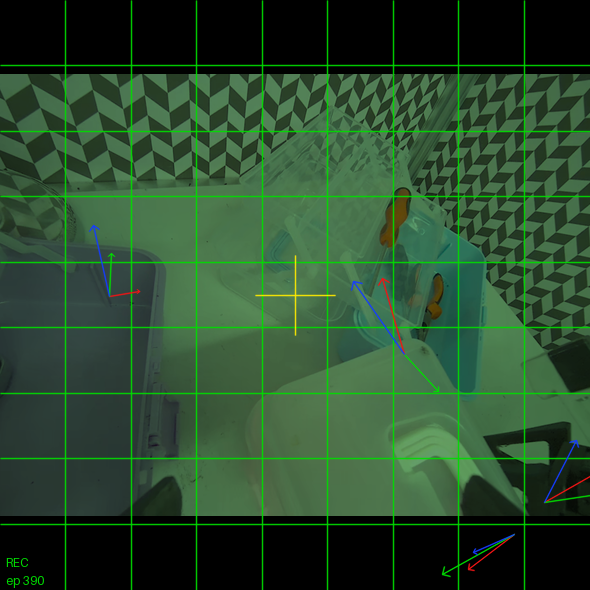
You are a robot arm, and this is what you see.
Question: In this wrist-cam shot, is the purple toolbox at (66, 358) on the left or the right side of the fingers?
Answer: Left

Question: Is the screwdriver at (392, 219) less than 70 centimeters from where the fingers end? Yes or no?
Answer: Yes

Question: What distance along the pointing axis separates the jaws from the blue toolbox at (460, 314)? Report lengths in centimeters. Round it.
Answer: 32 centimeters

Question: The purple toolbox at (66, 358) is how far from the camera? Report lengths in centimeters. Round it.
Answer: 26 centimeters

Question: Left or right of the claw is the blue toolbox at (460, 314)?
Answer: Right

